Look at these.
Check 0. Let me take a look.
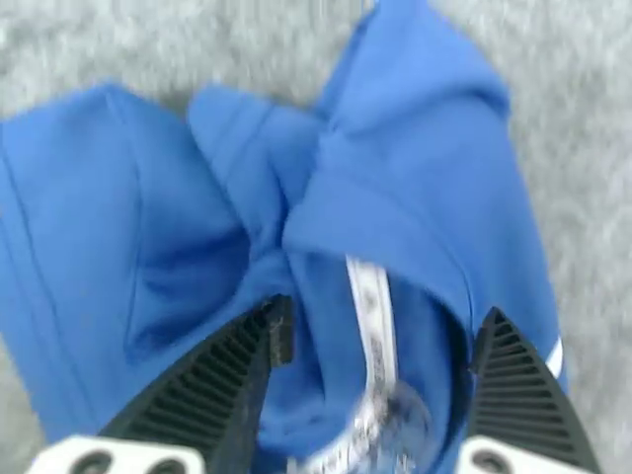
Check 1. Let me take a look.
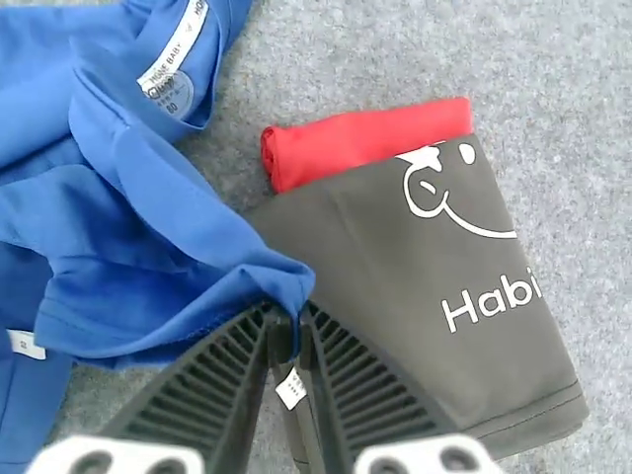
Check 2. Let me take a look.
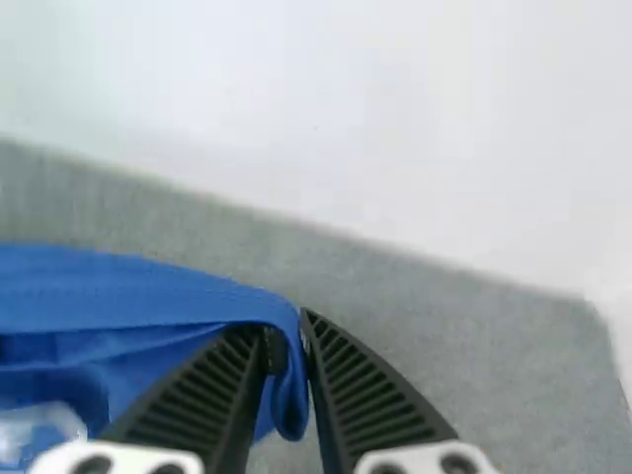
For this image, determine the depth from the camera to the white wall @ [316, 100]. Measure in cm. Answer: approximately 37.0 centimetres
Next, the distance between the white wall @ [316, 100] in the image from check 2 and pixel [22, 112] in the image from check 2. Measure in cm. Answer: approximately 25.8 centimetres
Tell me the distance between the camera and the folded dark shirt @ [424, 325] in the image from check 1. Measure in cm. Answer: approximately 23.0 centimetres
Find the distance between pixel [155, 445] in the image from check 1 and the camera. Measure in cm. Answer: approximately 7.2 centimetres
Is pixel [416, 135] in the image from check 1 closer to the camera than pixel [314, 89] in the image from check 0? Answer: no
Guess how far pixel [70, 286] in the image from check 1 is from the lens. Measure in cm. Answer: approximately 15.4 centimetres
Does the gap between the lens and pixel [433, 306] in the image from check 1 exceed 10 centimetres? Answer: yes
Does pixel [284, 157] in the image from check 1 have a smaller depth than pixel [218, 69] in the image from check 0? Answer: no
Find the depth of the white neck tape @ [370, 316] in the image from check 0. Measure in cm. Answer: approximately 12.0 centimetres
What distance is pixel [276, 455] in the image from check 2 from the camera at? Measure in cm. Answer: approximately 33.7 centimetres
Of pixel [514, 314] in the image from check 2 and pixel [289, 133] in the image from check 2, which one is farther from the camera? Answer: pixel [514, 314] in the image from check 2
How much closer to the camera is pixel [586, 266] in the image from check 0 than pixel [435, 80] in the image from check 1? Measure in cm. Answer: 16.0 centimetres
